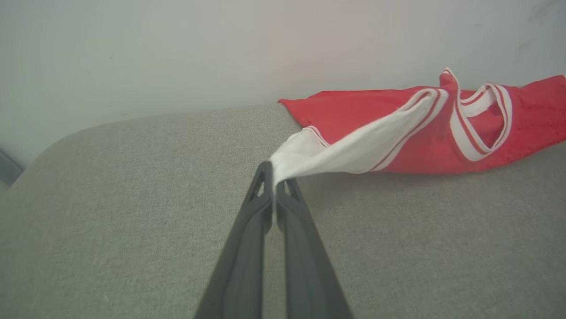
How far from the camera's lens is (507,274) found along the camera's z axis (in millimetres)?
165

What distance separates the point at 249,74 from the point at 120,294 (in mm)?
455

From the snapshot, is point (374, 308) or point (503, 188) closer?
point (374, 308)

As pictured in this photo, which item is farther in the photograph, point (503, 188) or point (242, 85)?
point (242, 85)

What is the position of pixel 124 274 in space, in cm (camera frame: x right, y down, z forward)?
(-13.0, 10.1, 17.3)

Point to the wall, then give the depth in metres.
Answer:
(177,53), 0.449 metres

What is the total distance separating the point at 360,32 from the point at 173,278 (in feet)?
1.811

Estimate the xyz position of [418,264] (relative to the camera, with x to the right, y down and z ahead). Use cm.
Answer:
(11.3, 9.2, 17.3)

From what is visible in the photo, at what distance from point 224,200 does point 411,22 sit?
0.561 metres

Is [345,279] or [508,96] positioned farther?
[508,96]

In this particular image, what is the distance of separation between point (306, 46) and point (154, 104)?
0.384 m

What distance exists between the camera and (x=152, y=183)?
0.241 metres

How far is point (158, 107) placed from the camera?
525 millimetres

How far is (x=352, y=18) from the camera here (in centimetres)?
45.5

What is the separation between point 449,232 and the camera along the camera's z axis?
0.628 ft

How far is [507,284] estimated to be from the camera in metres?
0.160

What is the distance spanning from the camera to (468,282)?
0.163 m

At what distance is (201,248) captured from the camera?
186 mm
